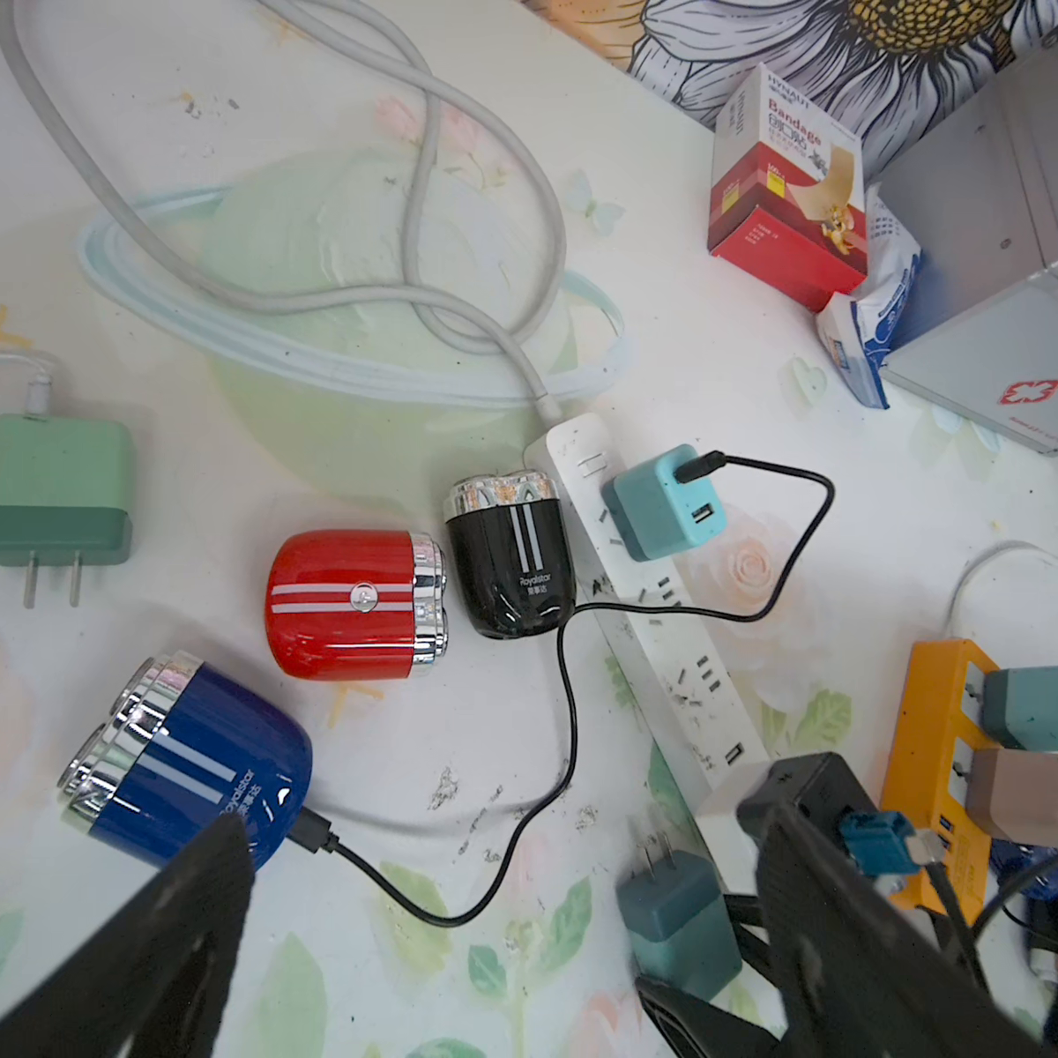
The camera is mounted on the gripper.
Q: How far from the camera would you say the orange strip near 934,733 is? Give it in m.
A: 0.356 meters.
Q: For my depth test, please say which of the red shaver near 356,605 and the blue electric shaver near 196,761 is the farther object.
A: I'd go with the red shaver.
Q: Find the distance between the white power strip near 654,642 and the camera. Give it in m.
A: About 0.287 meters.
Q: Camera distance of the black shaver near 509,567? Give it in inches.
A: Roughly 10.2 inches from the viewpoint.
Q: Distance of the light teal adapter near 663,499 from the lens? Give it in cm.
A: It's roughly 25.6 centimeters from the lens.
